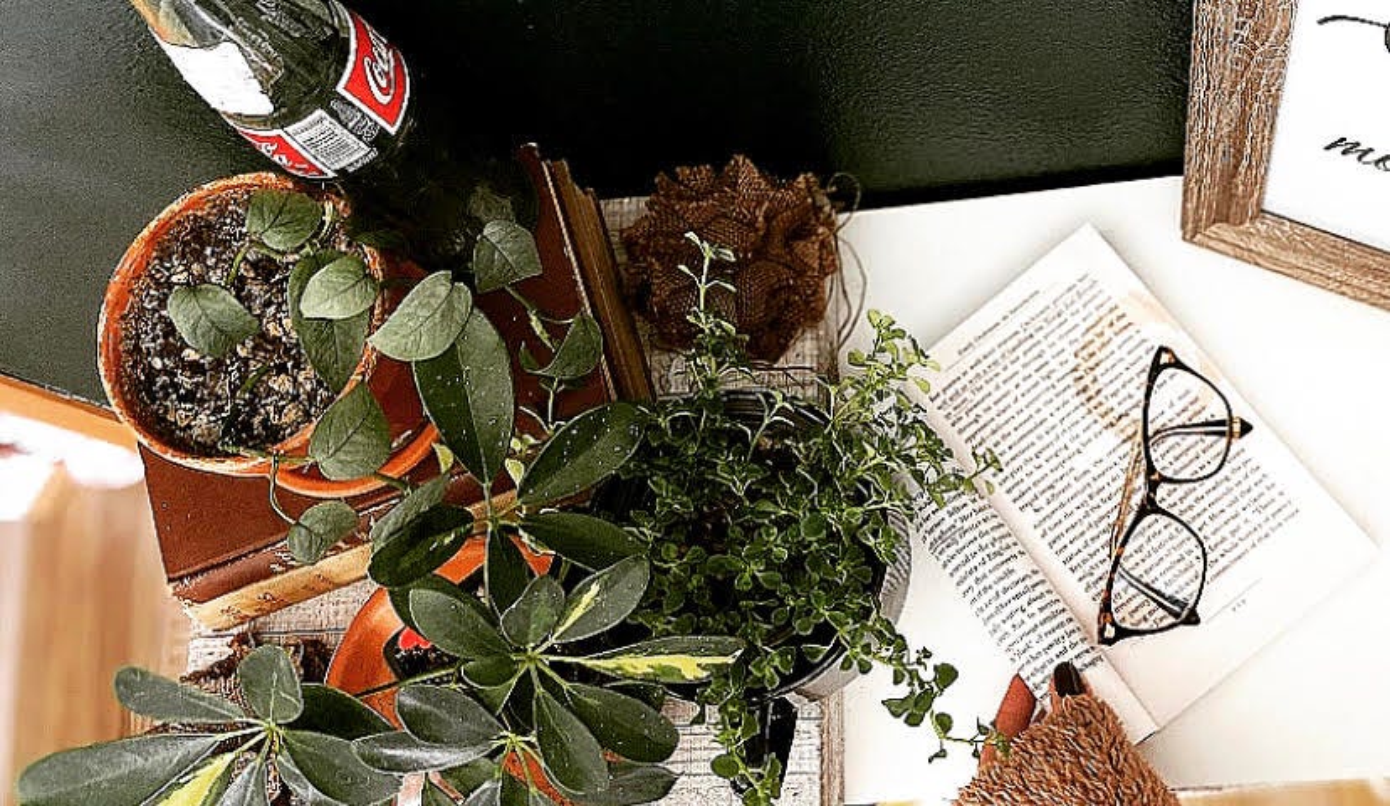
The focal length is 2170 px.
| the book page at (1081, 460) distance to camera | 99.0 centimetres |
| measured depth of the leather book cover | 93.6 centimetres |
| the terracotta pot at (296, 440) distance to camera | 83.3 centimetres |
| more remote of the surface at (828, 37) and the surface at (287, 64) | the surface at (828, 37) |
